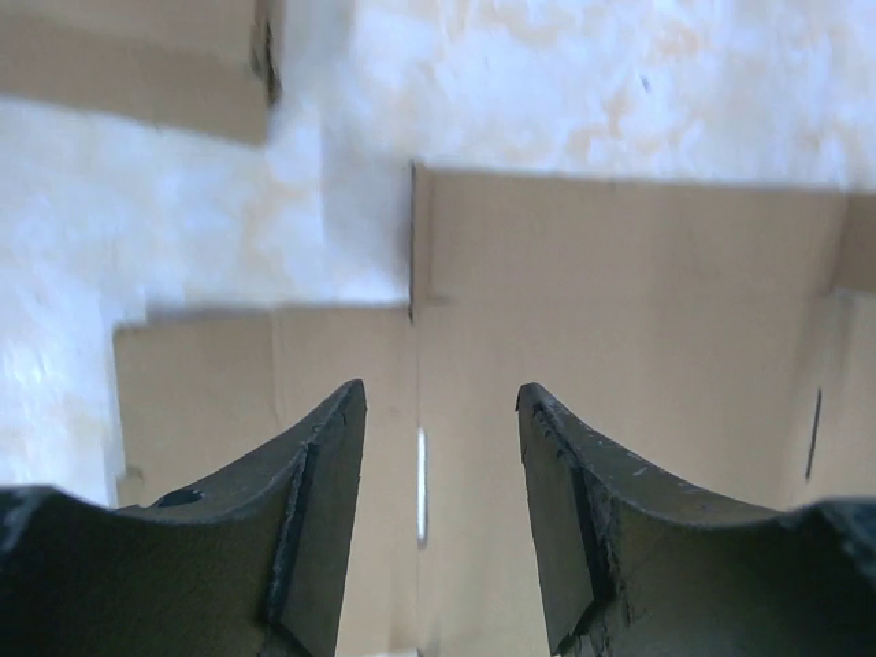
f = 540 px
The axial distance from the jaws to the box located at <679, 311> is 11.2 centimeters.
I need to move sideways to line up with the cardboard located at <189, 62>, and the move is 7.8 centimeters left.
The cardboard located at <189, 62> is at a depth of 15.8 centimeters.
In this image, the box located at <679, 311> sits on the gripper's right.
